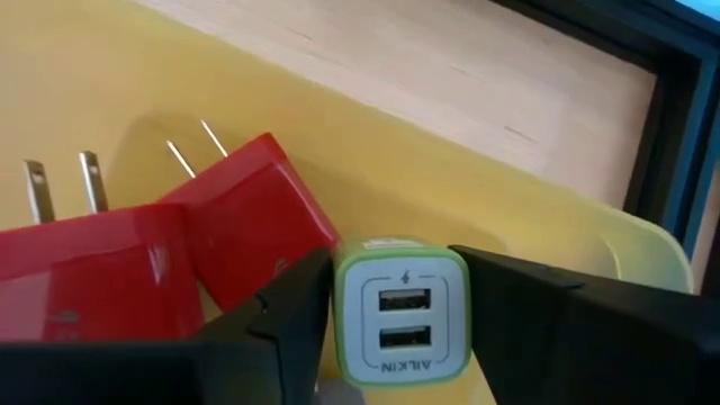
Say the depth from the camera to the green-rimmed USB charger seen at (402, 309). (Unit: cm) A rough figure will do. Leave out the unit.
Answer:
8
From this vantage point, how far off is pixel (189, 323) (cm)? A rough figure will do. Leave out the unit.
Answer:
9
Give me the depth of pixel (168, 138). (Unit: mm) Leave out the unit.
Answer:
138
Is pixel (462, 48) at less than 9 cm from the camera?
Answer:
No.
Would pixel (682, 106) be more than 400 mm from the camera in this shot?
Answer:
No.
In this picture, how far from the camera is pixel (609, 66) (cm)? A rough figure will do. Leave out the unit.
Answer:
17
